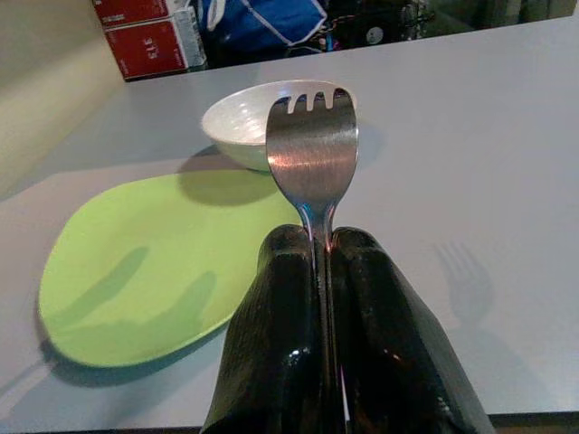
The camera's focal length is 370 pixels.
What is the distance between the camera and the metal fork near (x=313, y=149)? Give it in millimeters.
~113 mm
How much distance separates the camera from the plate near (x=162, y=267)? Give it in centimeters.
~28.8 cm
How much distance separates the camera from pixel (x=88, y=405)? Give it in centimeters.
~20.9 cm
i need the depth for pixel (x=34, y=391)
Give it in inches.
~8.8 in
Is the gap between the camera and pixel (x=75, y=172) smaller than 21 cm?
no
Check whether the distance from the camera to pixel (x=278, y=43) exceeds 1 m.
no
